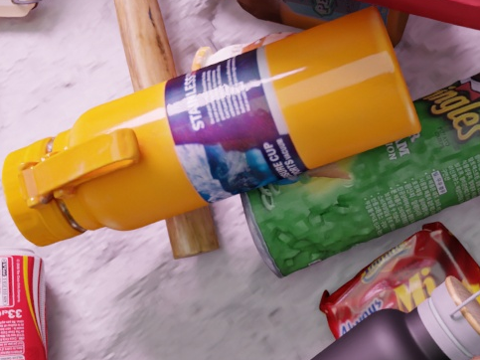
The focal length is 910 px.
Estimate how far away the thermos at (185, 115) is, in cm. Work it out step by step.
Opposite edges: (8, 210), (398, 68)
Actual span across the line of sight ≈ 23.5 cm
Span in the image = √((398 - 8)² + (210 - 68)²) = 415 px
Distance from the camera = focal length · actual span / span in the image = 910 · 23.5 / 415 = 51.5 cm
